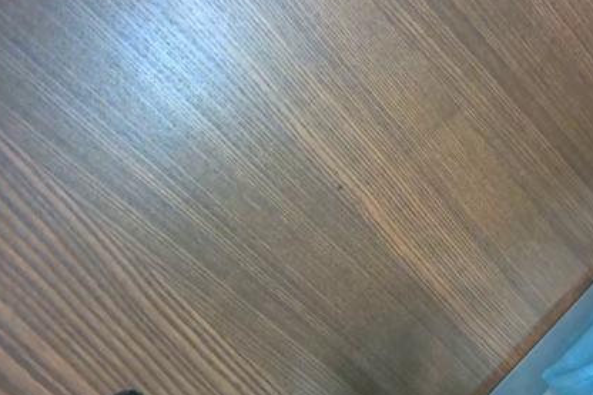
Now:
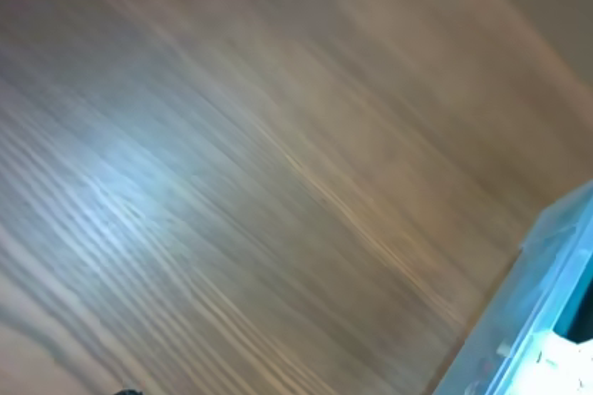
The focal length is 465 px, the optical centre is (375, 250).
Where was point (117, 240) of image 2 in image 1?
[56, 236]
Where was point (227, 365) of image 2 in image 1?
[198, 394]
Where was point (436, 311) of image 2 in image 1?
[472, 337]
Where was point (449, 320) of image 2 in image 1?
[487, 349]
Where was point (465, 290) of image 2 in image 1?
[516, 311]
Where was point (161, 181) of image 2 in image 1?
[112, 155]
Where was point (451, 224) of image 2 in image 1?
[515, 221]
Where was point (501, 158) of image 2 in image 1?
out of view
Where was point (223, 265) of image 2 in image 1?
[195, 273]
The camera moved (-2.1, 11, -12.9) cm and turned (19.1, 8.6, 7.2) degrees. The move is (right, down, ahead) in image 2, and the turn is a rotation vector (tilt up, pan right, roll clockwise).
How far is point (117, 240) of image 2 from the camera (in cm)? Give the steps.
Same point in image 1: (56, 236)
Lens distortion: small
Corrected for the turn = (56, 236) rotated by (-19.1, -8.6, -7.2) degrees = (-76, 459)
Shift in y = 459 − 240 = 219 px
Pixels from centre = 459 − 250 = 209 px
Depth = (focal length × move down − pixels from centre × move ahead) ÷ shift = (465 × 11 − 209 × (-12.9)) ÷ 219 = (5115 − (-2696.1)) ÷ 219 = 7811.1 ÷ 219 = 35.7 cm
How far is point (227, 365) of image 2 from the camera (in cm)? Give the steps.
Same point in image 1: (198, 394)
Lens distortion: small
Corrected for the turn = (198, 394) rotated by (-19.1, -8.6, -7.2) degrees = (102, 648)
Shift in y = 648 − 365 = 283 px
Pixels from centre = 648 − 250 = 398 px
Depth = (focal length × move down − pixels from centre × move ahead) ÷ shift = (465 × 11 − 398 × (-12.9)) ÷ 283 = (5115 − (-5134.2)) ÷ 283 = 10249.2 ÷ 283 = 36.2 cm
